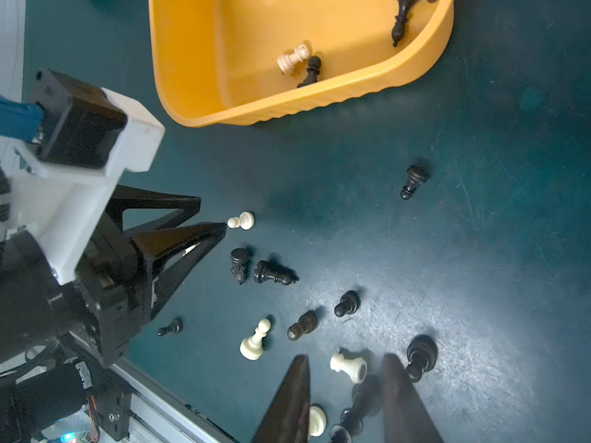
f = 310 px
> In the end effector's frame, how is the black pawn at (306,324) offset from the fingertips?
Go 2.6 cm left, 12.4 cm down and 13.4 cm forward.
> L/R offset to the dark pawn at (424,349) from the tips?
Looks like 6.3 cm right.
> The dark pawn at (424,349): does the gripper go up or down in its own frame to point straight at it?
In the gripper frame, pointing straight at the dark pawn at (424,349) requires the gripper to move down.
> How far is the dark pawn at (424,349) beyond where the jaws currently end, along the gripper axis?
9.6 cm from the fingertips.
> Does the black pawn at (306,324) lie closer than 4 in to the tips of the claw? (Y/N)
N
